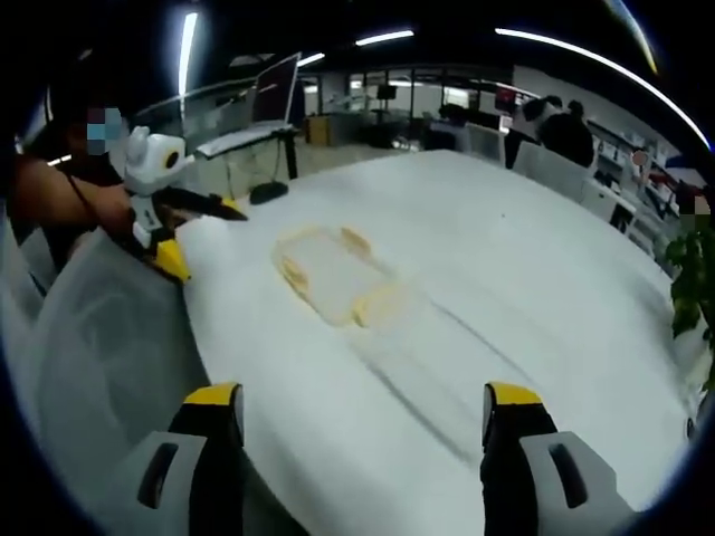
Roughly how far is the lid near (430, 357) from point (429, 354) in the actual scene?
In the real scene, the lid near (430, 357) and point (429, 354) are separated by 0.4 cm, point to point.
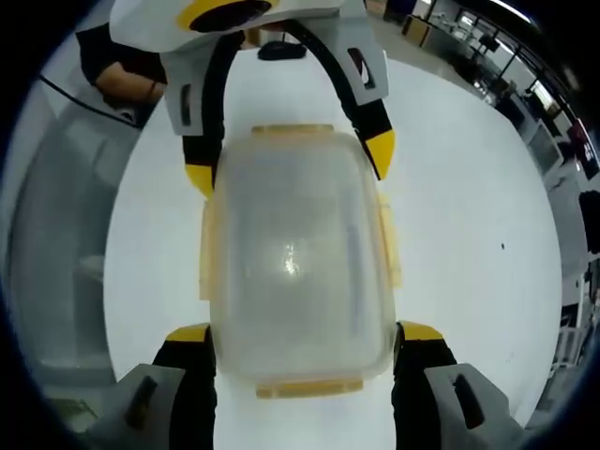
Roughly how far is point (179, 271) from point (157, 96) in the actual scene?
In the real scene, point (179, 271) and point (157, 96) are separated by 37.8 cm, point to point.
